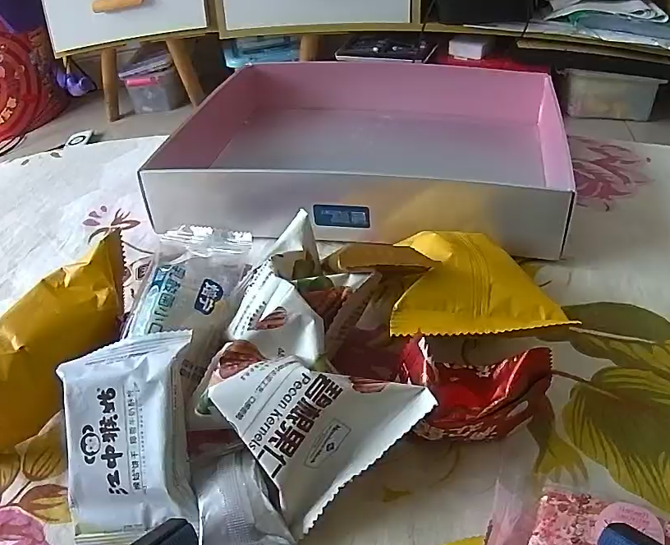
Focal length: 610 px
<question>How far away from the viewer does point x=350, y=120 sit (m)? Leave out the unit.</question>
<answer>0.490</answer>
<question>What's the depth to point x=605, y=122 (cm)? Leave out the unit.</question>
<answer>118.9</answer>
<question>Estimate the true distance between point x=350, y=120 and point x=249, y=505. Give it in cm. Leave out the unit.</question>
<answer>35.0</answer>
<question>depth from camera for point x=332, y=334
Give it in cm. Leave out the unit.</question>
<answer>25.7</answer>
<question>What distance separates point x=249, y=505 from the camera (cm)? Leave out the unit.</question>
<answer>21.2</answer>
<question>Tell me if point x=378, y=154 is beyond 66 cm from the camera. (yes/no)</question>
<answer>No.</answer>
